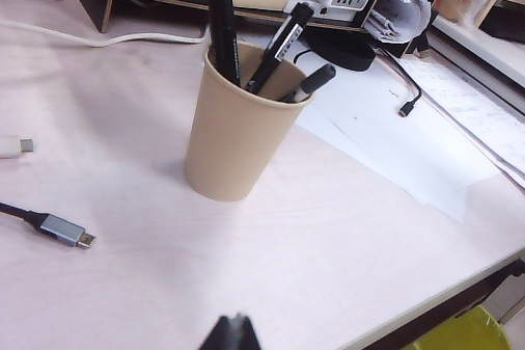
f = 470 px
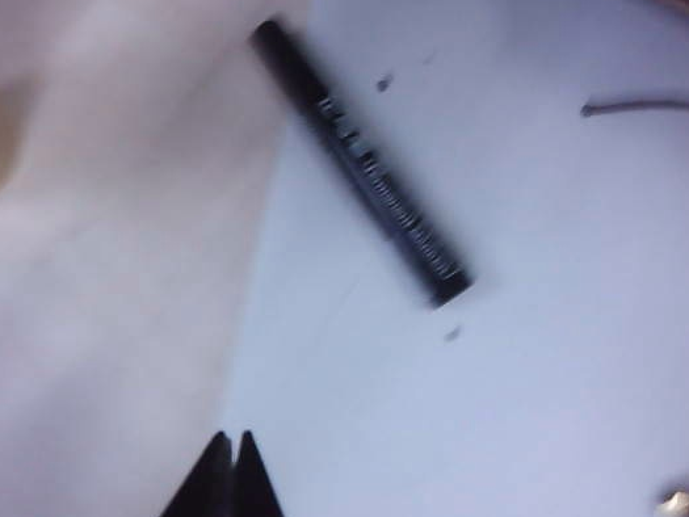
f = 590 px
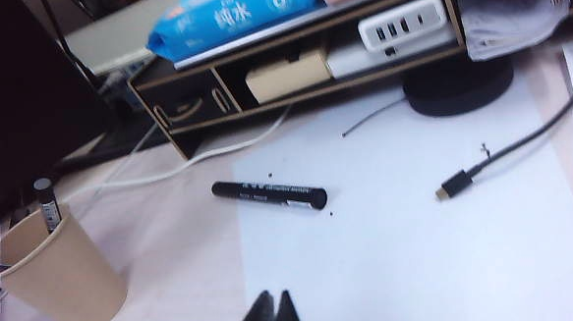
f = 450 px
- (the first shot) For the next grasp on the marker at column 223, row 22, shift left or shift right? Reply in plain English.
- Compared with the jaws, the marker at column 223, row 22 is off to the left.
